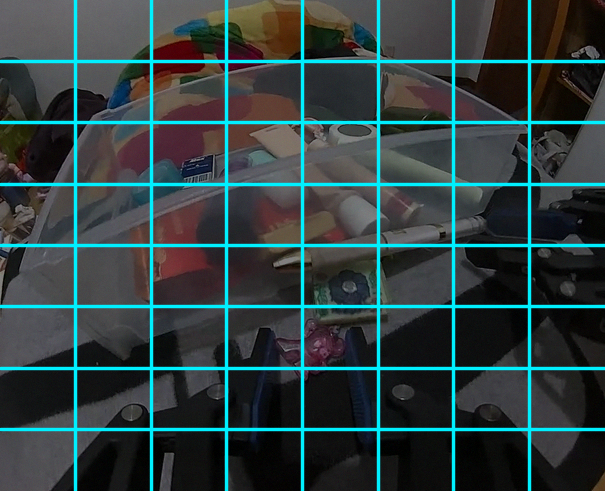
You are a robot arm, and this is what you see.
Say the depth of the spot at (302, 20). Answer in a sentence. The range from the camera to the spot at (302, 20) is 65.8 centimeters.
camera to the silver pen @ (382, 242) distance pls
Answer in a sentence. From where the picture was taken, the silver pen @ (382, 242) is about 13.3 centimeters away.
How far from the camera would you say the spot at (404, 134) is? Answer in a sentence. In camera coordinates, the spot at (404, 134) has a depth of 10.5 centimeters.
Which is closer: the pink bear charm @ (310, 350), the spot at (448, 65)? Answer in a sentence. Of the spot at (448, 65) and the pink bear charm @ (310, 350), the one nearer the lens is the pink bear charm @ (310, 350).
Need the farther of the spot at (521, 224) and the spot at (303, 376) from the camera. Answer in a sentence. Ranking the spot at (521, 224) and the spot at (303, 376) by depth, the farther comes out as the spot at (521, 224).
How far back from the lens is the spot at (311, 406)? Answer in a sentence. The spot at (311, 406) has a depth from the camera of 10.7 centimeters.
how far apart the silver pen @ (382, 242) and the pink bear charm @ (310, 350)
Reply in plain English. Straight-line distance, the silver pen @ (382, 242) to the pink bear charm @ (310, 350): 6.0 centimeters.
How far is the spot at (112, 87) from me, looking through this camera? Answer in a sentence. From where the picture was taken, the spot at (112, 87) is about 122.2 centimeters away.
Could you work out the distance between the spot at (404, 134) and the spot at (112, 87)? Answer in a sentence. The vector from the spot at (404, 134) to the spot at (112, 87) has a length of 180.8 centimeters.
